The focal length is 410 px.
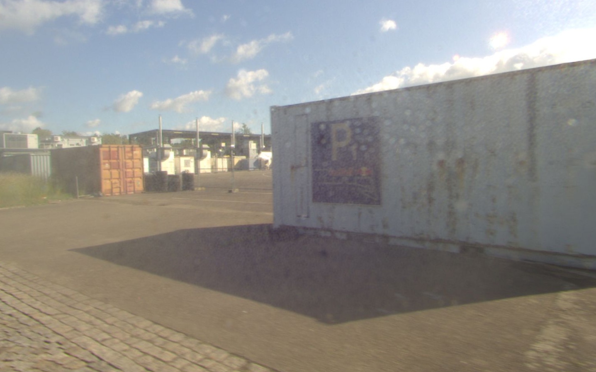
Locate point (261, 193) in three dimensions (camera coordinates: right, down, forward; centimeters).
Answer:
(-171, 33, 1861)

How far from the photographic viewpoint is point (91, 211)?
13.5 meters

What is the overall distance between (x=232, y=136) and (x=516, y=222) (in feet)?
236

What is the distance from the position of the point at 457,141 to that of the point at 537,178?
1.18 metres

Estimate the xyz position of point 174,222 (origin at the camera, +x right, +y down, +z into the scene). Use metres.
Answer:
(-3.20, 0.90, 10.51)

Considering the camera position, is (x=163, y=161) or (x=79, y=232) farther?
(x=163, y=161)

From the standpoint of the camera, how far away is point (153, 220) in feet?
35.8

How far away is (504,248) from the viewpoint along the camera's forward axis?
586cm

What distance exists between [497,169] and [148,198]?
15.3 meters

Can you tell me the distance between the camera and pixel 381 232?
23.3ft

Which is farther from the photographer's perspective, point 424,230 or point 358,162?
point 358,162

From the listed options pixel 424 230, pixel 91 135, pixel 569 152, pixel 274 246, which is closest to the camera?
pixel 569 152

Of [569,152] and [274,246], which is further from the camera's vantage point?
[274,246]

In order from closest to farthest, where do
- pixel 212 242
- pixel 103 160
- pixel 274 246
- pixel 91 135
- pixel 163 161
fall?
1. pixel 274 246
2. pixel 212 242
3. pixel 103 160
4. pixel 91 135
5. pixel 163 161

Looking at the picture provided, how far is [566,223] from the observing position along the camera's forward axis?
5.38 m

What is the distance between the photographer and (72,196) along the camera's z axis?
64.5 ft

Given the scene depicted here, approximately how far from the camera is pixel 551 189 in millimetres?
5488

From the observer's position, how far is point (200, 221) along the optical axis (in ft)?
34.5

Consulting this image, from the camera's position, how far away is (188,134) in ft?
233

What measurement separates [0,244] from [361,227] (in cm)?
716

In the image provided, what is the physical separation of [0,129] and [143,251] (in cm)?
5258

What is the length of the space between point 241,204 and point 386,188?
26.8 ft

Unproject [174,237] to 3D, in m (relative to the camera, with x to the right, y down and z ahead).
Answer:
(-2.56, 1.02, 8.42)
